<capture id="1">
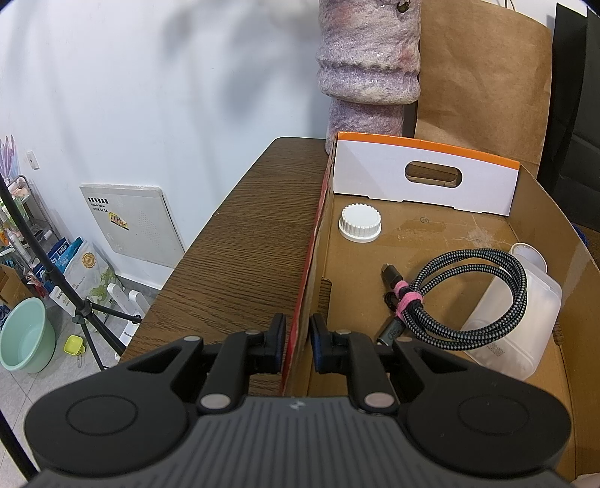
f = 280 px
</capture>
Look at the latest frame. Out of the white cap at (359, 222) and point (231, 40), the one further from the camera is point (231, 40).
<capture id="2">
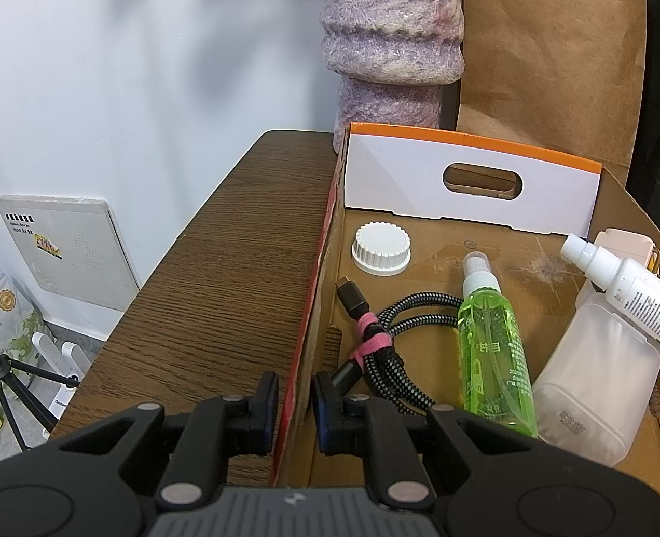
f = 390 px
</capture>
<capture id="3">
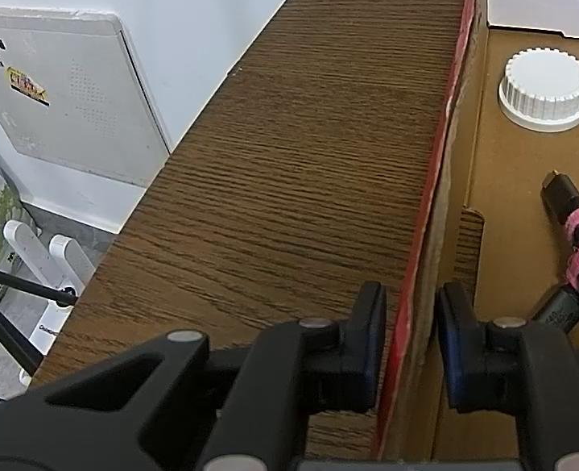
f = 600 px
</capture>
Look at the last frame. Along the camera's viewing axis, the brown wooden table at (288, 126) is 26.5 cm out.
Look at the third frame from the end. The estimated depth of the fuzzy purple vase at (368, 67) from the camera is 24.5 cm.
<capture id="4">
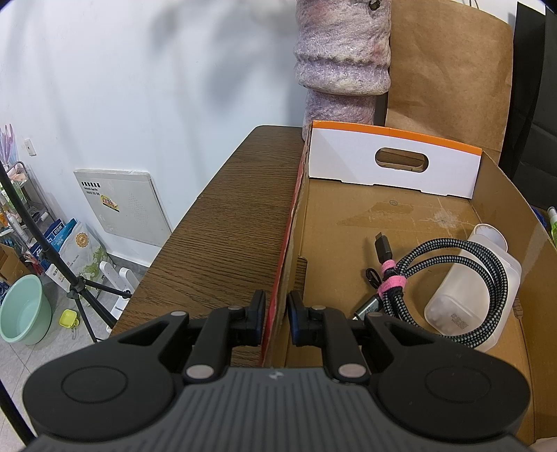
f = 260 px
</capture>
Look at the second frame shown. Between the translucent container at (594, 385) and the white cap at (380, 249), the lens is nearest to the translucent container.
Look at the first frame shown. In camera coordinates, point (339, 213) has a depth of 28.0 cm.
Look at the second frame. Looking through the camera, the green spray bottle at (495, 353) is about 17.0 cm away.
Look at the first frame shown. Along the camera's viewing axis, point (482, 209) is 27.3 cm out.
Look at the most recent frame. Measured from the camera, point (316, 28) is 23.0 cm away.
